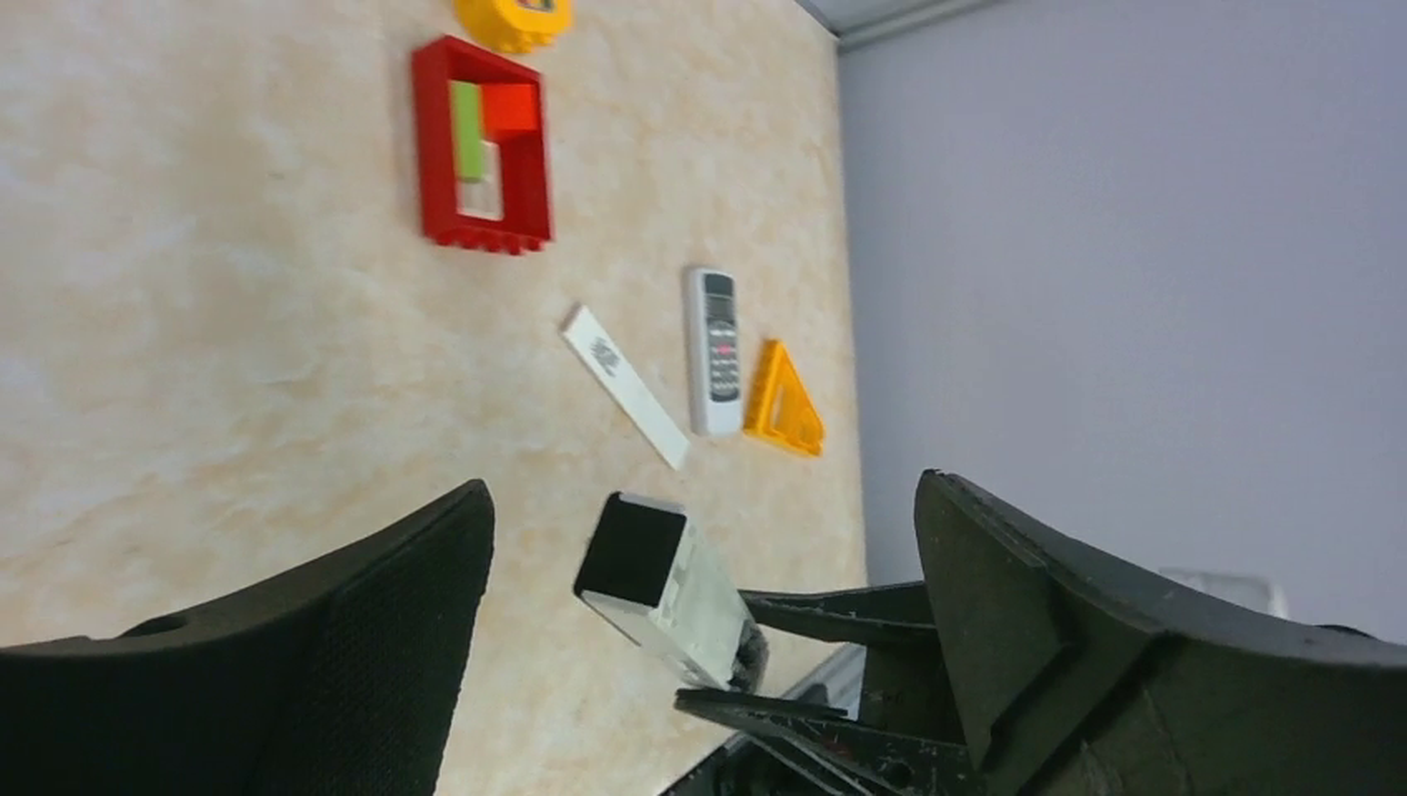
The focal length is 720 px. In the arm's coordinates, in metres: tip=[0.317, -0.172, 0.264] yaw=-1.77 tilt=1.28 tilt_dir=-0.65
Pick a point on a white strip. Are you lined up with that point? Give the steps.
White strip: pixel (628, 385)
Spot straight below the gripper: (202, 503)
Offset right in the picture ≈ 0.253 m
Offset up in the picture ≈ 0.089 m
Picture right, in the arm's axes = (cos(yaw), sin(yaw)) = (cos(-1.77), sin(-1.77)) = (-0.198, -0.980)
Picture up, in the arm's axes = (-sin(yaw), cos(yaw)) = (0.980, -0.198)
Move = offset right × picture right + offset up × picture up = 0.253 × (-0.198, -0.980) + 0.089 × (0.980, -0.198) = (0.037, -0.266) m
New position = tip + move = (0.317, -0.172) + (0.037, -0.266) = (0.354, -0.438) m
Length of the move = √(0.037² + (-0.266)²) = 0.269 m
Lined up (within 0.02 m)? 0.269 ≥ 0.02, so no
